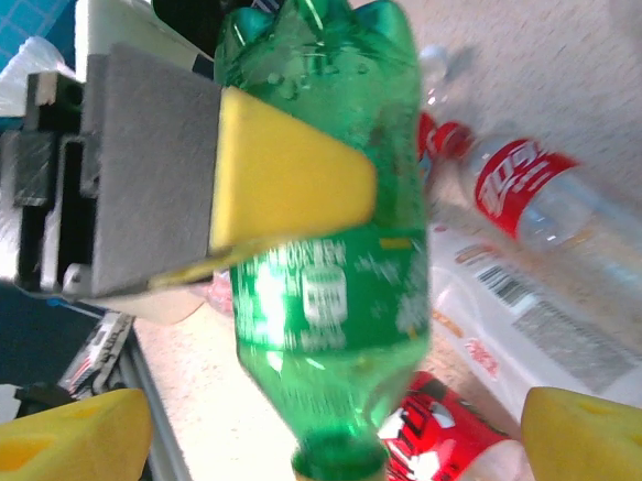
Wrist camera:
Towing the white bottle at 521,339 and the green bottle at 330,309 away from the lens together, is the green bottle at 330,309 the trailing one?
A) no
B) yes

B) yes

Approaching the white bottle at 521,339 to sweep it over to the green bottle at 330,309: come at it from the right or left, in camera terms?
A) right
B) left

A) right

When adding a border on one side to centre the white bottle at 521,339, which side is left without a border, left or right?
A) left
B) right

A) left

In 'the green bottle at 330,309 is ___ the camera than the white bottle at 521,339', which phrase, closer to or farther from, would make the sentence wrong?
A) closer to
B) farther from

B) farther from

